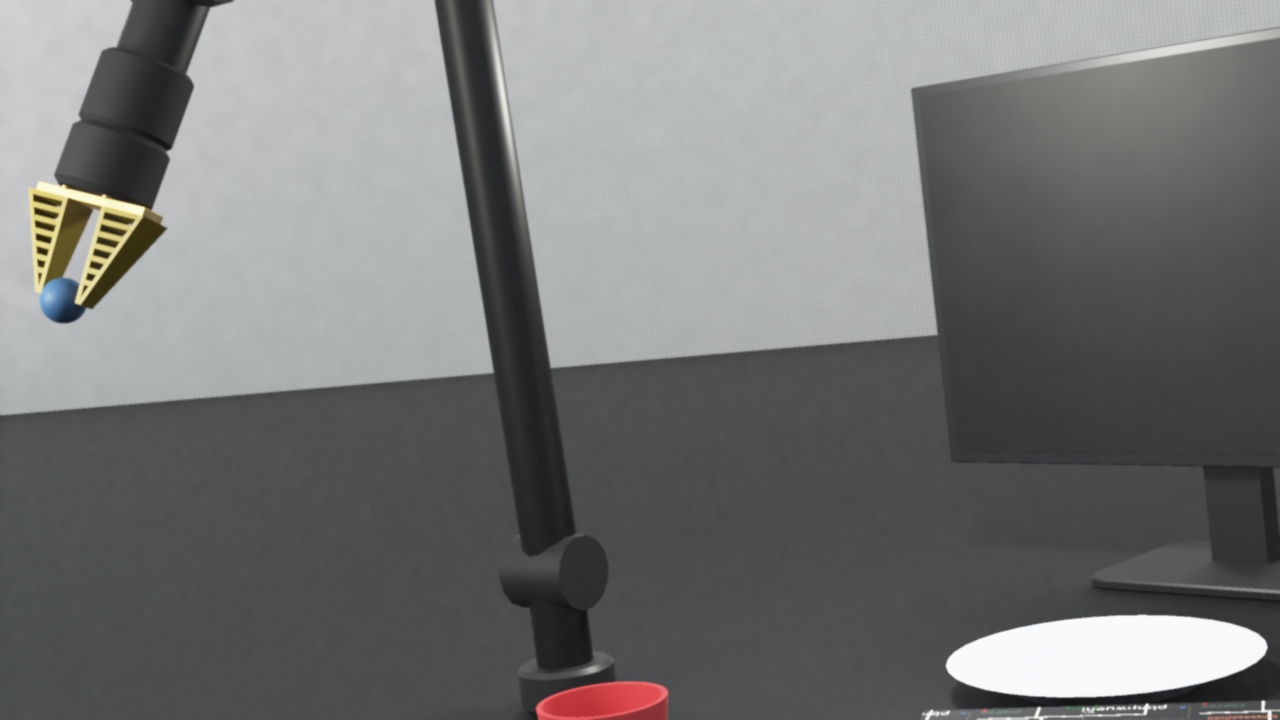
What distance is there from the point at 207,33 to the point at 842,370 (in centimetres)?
239.4

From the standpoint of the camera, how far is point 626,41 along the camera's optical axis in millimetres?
4965

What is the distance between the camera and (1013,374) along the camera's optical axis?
6.069 ft

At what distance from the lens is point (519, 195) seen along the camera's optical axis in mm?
1484

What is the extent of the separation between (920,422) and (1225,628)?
5.282ft

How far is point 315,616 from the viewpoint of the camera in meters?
2.038

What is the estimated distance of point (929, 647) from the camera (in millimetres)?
1580

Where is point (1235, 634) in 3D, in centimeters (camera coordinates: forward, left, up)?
(143.0, -44.8, -20.7)

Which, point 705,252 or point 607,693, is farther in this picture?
point 705,252

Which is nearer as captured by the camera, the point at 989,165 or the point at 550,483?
the point at 550,483

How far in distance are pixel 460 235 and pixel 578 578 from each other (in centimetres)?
379.3

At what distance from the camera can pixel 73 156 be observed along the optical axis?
3.861 ft

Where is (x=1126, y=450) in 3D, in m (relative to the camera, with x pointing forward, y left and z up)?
(1.769, -0.453, -0.084)

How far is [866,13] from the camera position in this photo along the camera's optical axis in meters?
4.698

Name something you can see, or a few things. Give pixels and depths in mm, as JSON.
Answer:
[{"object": "plate", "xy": [1106, 659], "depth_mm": 1459}]

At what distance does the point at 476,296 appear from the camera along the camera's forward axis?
5235mm

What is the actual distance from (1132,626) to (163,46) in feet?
2.812

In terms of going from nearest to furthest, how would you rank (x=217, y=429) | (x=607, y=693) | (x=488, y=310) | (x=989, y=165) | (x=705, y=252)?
1. (x=607, y=693)
2. (x=488, y=310)
3. (x=989, y=165)
4. (x=217, y=429)
5. (x=705, y=252)
